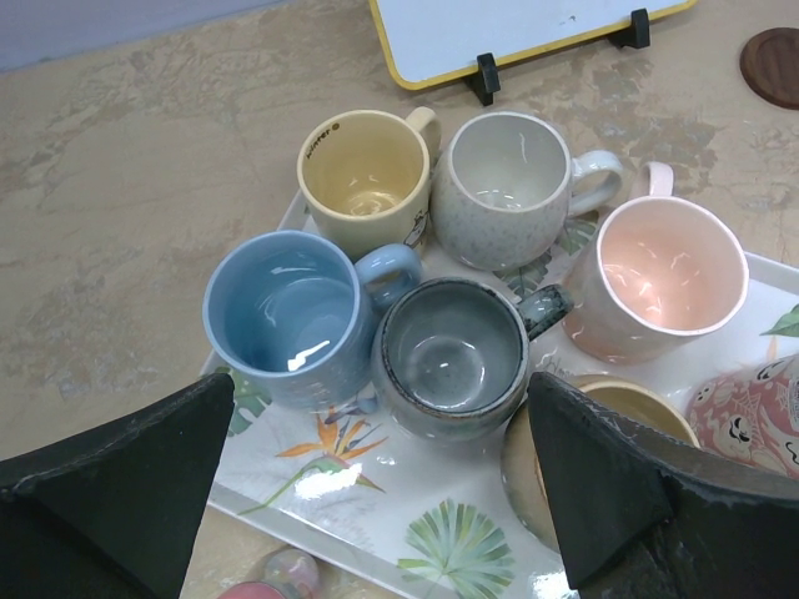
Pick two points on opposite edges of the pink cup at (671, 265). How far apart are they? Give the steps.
True size ≈ 11.3 cm
Endpoints: (602, 360), (711, 212)
Size in the image = sqrt((711 - 602)^2 + (360 - 212)^2) = 184 px
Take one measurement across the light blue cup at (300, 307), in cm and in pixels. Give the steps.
True size ≈ 9.2 cm
Endpoints: (259, 387), (333, 244)
Size in the image = sqrt((333 - 259)^2 + (387 - 244)^2) = 161 px
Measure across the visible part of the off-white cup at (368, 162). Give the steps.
True size ≈ 8.9 cm
Endpoints: (367, 110), (372, 249)
Size in the image = sqrt((372 - 367)^2 + (249 - 110)^2) = 139 px
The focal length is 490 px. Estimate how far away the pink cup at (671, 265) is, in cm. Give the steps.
Depth = focal length * true size / size in the image = 490 * 11.3 / 184 = 30.1 cm
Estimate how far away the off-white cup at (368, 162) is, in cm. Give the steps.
Depth = focal length * true size / size in the image = 490 * 8.9 / 139 = 31.4 cm
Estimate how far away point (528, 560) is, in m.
0.307
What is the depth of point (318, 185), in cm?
31.7
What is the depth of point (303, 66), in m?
0.447
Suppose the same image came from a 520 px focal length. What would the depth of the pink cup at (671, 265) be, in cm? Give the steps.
Depth = focal length * true size / size in the image = 520 * 11.3 / 184 = 31.9 cm
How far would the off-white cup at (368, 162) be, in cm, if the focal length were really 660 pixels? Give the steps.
Depth = focal length * true size / size in the image = 660 * 8.9 / 139 = 42.3 cm
